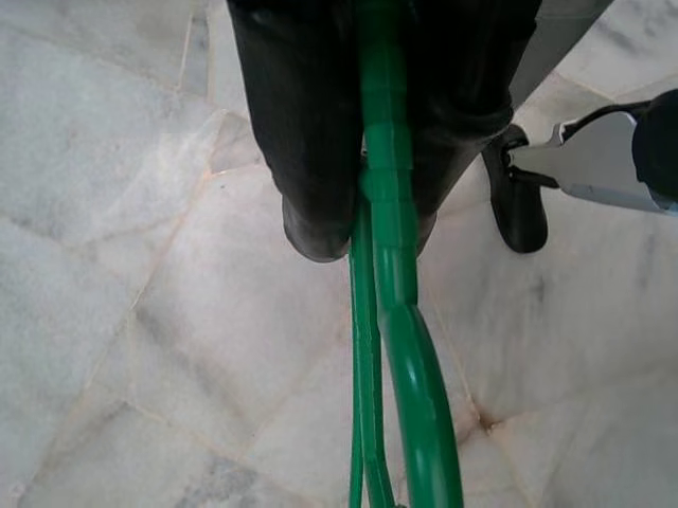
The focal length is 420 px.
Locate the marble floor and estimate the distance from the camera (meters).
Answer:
[126,319], 0.597 meters

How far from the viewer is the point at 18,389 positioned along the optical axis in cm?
59.4

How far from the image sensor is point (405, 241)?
0.198 feet

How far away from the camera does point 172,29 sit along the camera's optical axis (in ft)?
2.012

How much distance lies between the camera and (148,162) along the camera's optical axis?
1.989 ft

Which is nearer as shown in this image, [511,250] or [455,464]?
[455,464]

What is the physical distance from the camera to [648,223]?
63.5 cm

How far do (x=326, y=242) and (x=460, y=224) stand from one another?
0.570 m

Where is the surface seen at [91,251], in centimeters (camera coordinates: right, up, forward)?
(-36.0, 1.9, 60.2)

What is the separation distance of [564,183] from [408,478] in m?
0.452

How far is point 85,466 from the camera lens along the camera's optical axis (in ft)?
1.946

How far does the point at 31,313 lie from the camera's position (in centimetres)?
59.8

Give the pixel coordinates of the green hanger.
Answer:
[397, 319]

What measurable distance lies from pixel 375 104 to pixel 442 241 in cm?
58.0

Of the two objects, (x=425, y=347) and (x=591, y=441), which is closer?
(x=425, y=347)

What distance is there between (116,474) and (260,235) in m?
0.397

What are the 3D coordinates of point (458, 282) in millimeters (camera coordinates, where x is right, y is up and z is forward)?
(172, -26, 620)

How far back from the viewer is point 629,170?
329 mm

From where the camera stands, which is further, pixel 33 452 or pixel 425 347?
pixel 33 452
